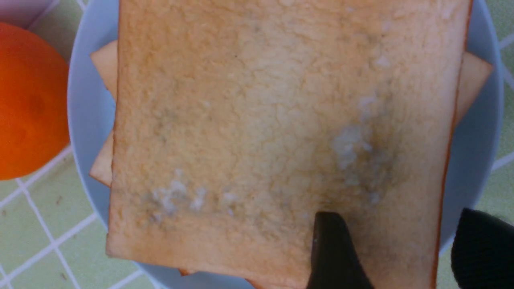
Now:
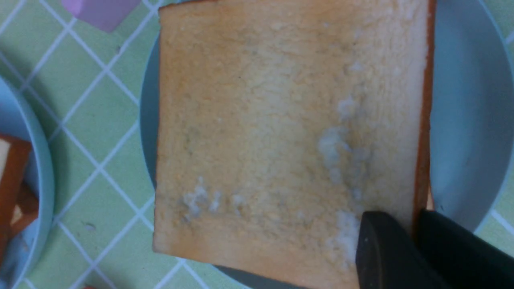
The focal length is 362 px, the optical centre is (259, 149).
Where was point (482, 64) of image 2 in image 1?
out of view
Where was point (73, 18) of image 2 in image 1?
out of view
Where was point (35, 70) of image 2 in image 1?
out of view
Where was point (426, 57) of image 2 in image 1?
moved
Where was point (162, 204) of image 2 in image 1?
moved
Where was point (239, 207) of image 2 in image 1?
moved
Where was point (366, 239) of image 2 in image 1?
on the gripper
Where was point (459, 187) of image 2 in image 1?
out of view
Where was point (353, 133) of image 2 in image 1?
moved
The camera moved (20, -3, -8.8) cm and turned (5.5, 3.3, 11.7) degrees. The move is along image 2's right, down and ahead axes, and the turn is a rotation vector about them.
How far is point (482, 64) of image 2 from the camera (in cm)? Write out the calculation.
In image 1: out of view, so can't triangulate
Estimated depth ≈ 17.0 cm
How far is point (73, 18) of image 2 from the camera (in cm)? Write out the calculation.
In image 1: out of view, so can't triangulate
Estimated depth ≈ 23.9 cm
